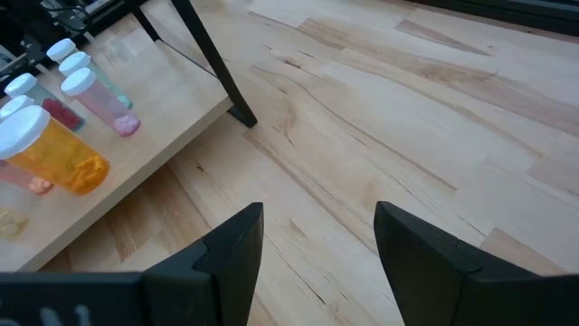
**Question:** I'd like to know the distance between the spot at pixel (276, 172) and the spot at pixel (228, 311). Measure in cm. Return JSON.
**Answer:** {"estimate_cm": 18.8}

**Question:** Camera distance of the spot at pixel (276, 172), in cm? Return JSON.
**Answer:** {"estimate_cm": 25.6}

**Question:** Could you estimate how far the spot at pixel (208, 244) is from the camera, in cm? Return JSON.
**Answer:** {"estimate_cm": 7.2}

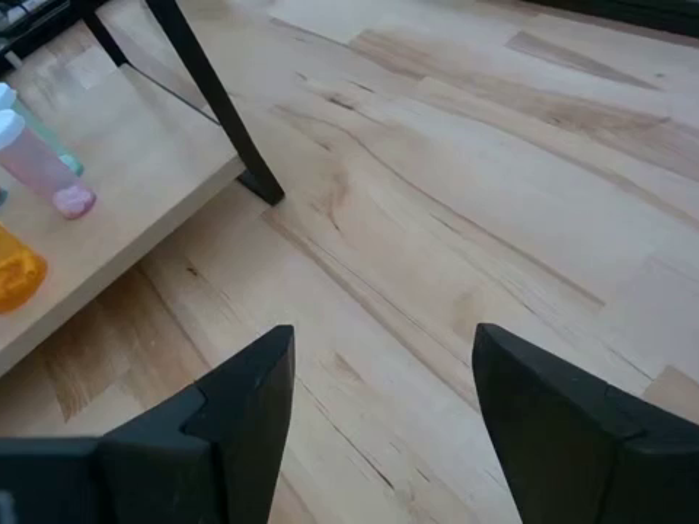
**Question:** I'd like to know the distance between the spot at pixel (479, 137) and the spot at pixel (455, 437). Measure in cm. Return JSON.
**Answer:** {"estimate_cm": 17.1}

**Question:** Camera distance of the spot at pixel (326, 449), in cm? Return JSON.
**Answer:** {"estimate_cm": 20.2}

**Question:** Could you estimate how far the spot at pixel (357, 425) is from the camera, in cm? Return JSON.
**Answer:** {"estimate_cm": 20.4}

